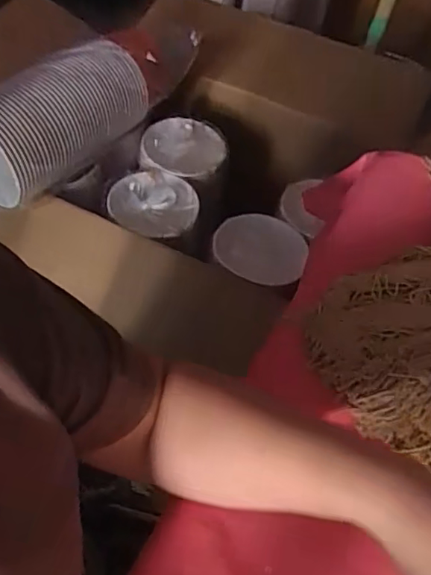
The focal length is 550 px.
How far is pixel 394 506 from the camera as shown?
268mm

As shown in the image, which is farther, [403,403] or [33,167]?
[33,167]

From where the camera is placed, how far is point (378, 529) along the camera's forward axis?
26.9cm

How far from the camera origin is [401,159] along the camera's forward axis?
650 mm

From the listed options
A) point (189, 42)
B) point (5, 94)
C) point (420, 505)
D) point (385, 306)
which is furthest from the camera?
point (189, 42)

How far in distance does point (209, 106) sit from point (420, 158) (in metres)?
0.739

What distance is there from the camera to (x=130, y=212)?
1013 mm

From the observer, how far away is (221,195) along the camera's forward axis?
1.403 m

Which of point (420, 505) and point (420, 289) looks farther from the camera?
point (420, 289)

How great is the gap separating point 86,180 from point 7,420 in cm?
83.5

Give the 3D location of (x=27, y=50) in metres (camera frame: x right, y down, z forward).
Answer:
(-0.416, -0.520, 1.242)

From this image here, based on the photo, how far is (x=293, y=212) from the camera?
1.038 m

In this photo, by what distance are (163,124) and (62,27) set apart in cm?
33.0

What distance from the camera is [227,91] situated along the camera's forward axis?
1.241m

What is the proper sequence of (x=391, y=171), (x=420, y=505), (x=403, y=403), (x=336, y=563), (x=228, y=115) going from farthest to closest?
(x=228, y=115)
(x=391, y=171)
(x=403, y=403)
(x=336, y=563)
(x=420, y=505)

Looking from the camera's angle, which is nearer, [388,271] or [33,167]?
[388,271]

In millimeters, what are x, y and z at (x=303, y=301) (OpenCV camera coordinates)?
(81, 14, 511)

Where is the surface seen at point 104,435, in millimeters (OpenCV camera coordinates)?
(-72, 96, 348)

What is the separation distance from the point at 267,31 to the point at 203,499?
1.136 metres

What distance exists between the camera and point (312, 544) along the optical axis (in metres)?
0.371

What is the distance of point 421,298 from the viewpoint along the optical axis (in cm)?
48.3

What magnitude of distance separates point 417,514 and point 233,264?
680mm

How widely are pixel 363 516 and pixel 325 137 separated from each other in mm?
1032
